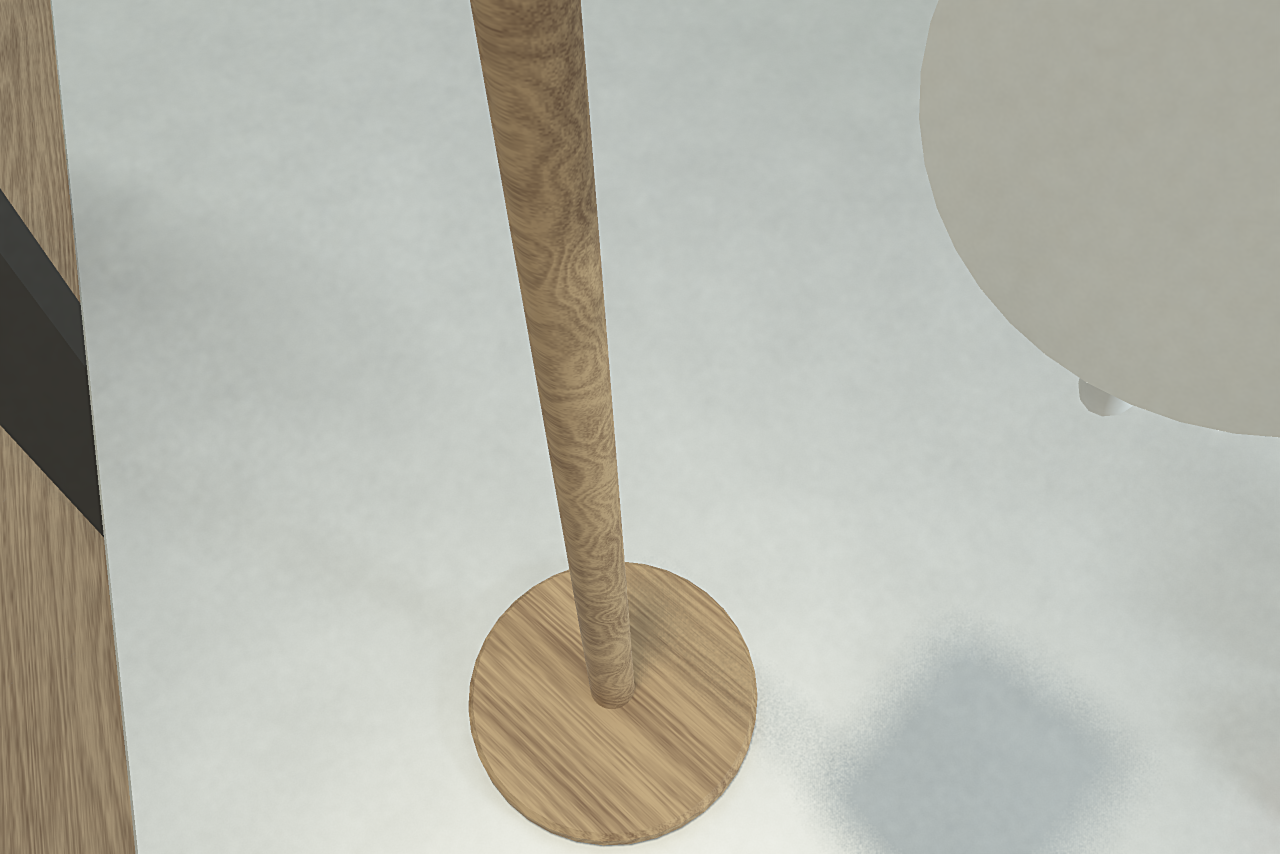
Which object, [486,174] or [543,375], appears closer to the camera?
[543,375]

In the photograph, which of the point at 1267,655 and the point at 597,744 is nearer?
the point at 597,744

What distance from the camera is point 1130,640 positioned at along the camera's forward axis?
0.56 metres

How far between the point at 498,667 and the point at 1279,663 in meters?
0.43

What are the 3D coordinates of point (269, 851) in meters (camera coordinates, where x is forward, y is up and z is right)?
(0.506, -0.213, -0.186)

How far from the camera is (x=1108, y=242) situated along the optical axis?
0.475ft

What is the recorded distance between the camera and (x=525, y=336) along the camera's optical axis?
70.2cm

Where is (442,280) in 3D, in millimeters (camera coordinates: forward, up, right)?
(735, 107, -144)

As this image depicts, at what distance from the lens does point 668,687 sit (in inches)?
21.11

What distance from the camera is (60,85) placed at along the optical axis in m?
0.89

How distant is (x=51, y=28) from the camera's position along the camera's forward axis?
6.984 feet

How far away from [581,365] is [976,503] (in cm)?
39.0

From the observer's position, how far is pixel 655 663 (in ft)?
1.79

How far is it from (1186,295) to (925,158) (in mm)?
43

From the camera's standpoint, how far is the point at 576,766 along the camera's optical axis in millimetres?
513

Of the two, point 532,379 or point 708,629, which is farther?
point 532,379

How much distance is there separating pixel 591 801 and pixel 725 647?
0.353ft
